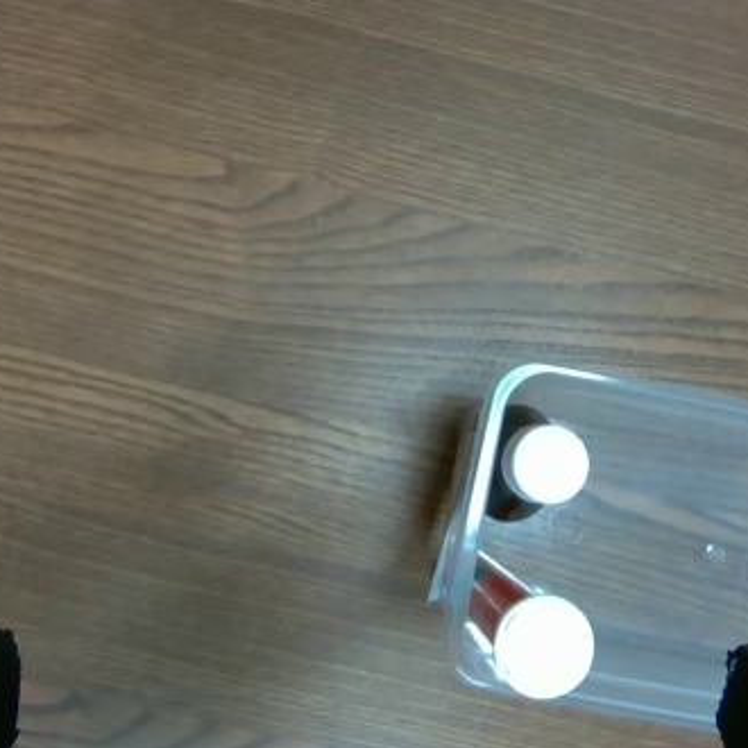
The white cap seen at (542, 631) — how wide is it in reality? roughly 3.3 cm
